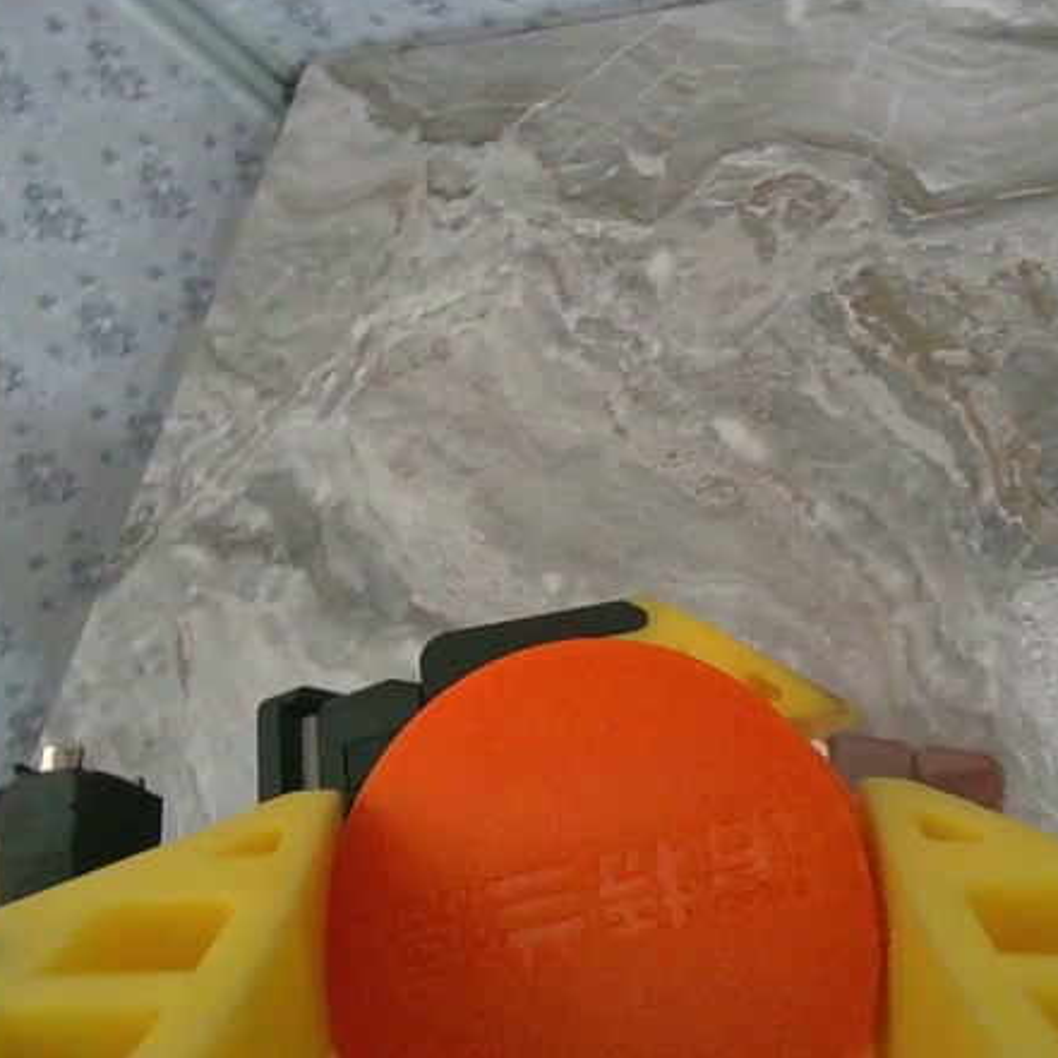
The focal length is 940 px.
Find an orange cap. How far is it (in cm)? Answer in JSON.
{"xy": [598, 860], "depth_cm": 8.1}
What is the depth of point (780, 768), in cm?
8.3
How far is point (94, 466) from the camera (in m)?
0.696
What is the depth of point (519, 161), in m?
0.565
